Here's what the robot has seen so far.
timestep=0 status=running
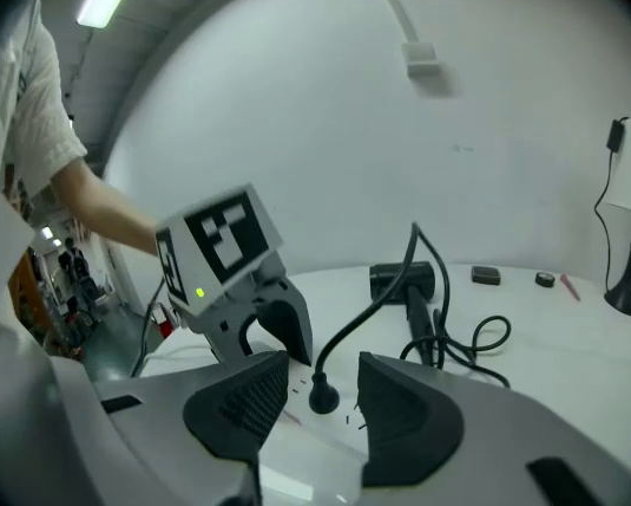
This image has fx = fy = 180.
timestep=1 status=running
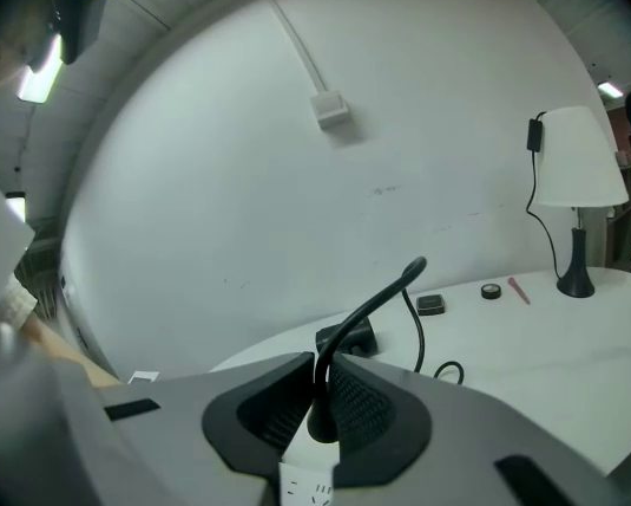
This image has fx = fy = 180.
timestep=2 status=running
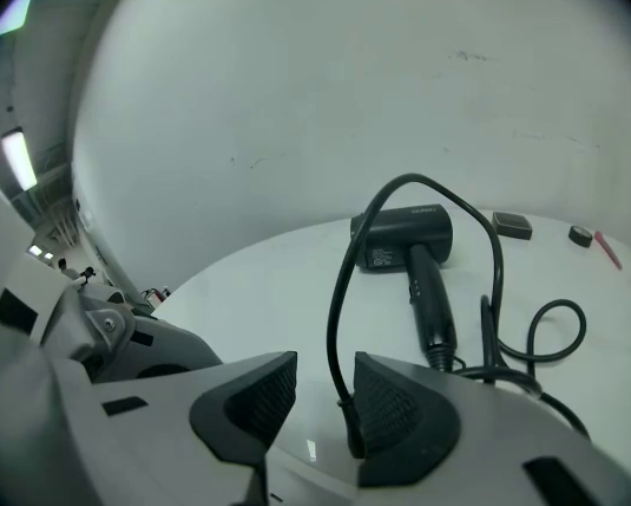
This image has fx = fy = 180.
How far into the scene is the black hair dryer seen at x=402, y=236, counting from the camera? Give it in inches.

Estimated at 7.1 inches.

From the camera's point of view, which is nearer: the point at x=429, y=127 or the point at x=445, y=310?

I'd say the point at x=445, y=310.

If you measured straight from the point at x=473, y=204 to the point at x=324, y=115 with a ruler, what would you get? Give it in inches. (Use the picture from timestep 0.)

Somewhere around 19.0 inches.

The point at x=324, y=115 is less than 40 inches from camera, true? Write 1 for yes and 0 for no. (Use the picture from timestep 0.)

1

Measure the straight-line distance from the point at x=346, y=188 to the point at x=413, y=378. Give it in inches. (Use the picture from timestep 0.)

I get 19.6 inches.

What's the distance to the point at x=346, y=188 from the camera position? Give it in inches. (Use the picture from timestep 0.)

Maybe 19.3 inches.

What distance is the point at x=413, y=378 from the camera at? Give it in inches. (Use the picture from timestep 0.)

Approximately 2.1 inches.

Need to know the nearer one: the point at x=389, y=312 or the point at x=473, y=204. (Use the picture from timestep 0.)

Pretty sure it's the point at x=389, y=312.

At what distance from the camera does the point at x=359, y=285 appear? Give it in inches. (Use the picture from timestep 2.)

8.1 inches or so.

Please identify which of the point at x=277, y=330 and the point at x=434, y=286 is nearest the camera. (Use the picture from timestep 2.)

Looks like the point at x=434, y=286.

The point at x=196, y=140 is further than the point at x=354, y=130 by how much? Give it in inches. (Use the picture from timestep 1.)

Around 3.4 inches deeper.

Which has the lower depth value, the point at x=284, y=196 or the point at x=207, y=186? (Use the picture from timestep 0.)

The point at x=284, y=196 is closer.

